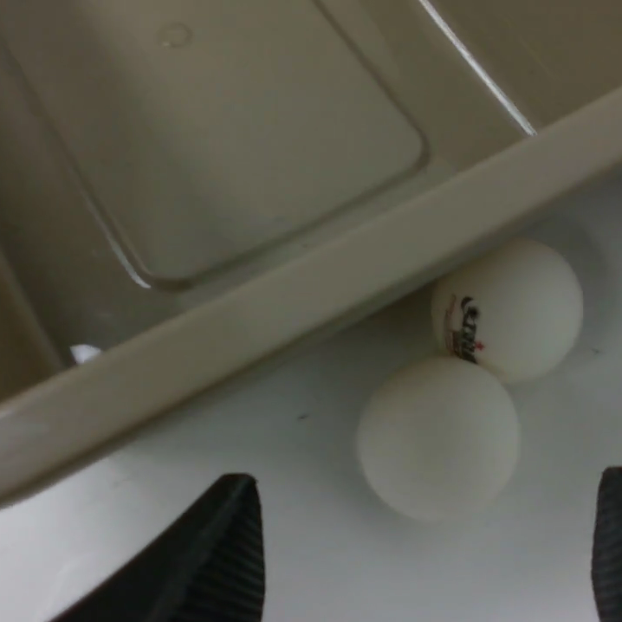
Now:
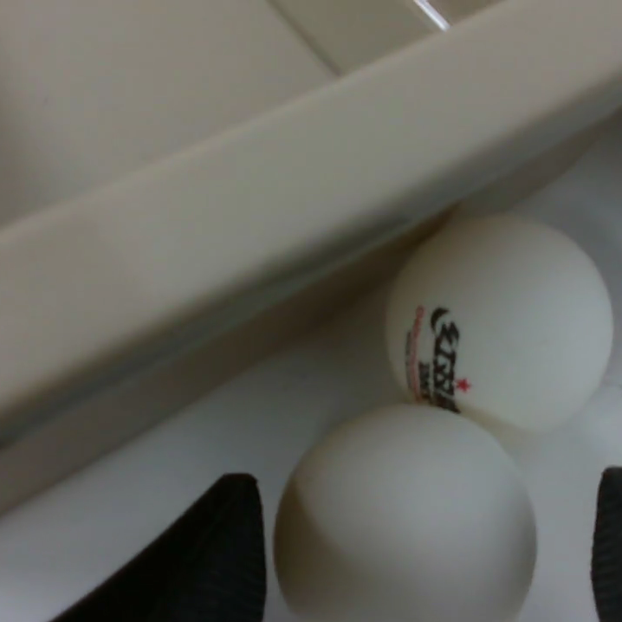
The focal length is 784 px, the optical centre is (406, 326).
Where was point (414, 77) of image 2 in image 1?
[455, 199]
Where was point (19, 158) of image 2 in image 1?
[187, 176]
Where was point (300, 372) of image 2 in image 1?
[374, 332]
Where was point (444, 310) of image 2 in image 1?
[470, 298]
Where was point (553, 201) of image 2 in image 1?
[559, 216]
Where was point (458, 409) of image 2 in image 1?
[476, 361]
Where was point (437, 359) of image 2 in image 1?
[464, 329]
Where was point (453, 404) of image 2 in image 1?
[473, 357]
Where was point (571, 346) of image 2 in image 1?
[550, 327]
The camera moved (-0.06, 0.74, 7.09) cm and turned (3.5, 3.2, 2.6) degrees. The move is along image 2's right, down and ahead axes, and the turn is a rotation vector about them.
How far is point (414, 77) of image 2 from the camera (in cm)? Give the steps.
In image 1: (455, 199)
Lens distortion: small
With the camera's turn undone = (455, 199) rotated by (-3.5, -3.2, -2.6) degrees = (406, 247)
Parallax in y = 247 - 77 = 170 px
Pixels from centre = 247 - 326 = -79 px
Depth = (focal length × move down - pixels from centre × move ahead) / parallax = (784 × 0.74 - (-79) × 7.09) / 170 = (580.16 - (-560.11)) / 170 = 1140.27 / 170 = 6.7 cm
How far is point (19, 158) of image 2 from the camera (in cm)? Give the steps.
In image 1: (187, 176)
Lens distortion: small
With the camera's turn undone = (187, 176) rotated by (-3.5, -3.2, -2.6) degrees = (136, 234)
Parallax in x = 136 - 19 = 117 px
Pixels from centre = 136 - 406 = -270 px
Depth = (focal length × move right - pixels from centre × move ahead) / parallax = (784 × (-0.06) - (-270) × 7.09) / 117 = (-47.04 - (-1914.3)) / 117 = 1867.26 / 117 = 16.0 cm
